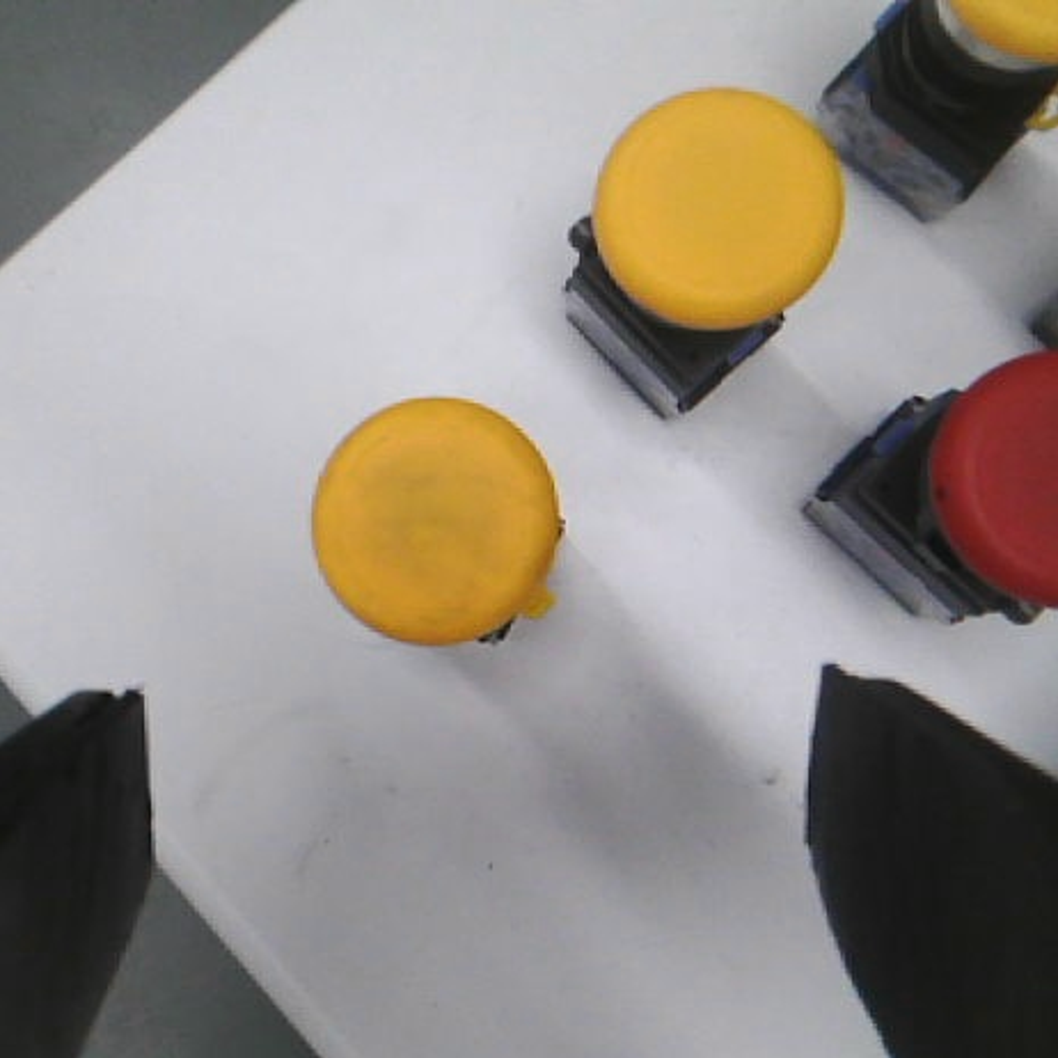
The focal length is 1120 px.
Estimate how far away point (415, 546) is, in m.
0.169
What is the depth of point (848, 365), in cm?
24.4
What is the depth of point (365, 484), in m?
0.171
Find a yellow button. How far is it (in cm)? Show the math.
Location: (720, 200)
Endpoints: (594, 209), (841, 209)
Apparent size = 841 - 594 = 247 px
True size ≈ 3.7 cm
Depth = focal length × true size / apparent size = 1120 × 3.7 / 247 = 16.8 cm
